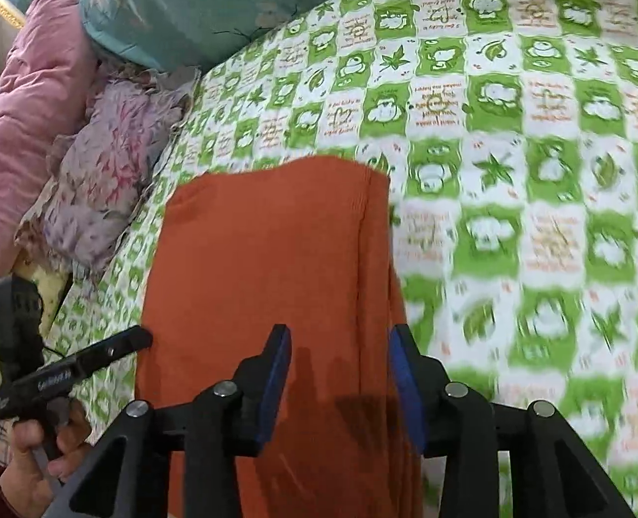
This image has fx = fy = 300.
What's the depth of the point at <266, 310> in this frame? 16.1 centimeters.
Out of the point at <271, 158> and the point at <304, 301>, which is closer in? The point at <304, 301>.
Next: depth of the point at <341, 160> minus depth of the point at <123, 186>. -24.4 centimeters.
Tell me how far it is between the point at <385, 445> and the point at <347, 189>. 12.7 centimeters.
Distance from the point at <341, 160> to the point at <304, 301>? 8.3 centimeters.
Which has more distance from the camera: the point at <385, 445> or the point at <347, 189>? The point at <347, 189>.
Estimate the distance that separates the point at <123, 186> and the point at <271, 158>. 32.5 centimeters.
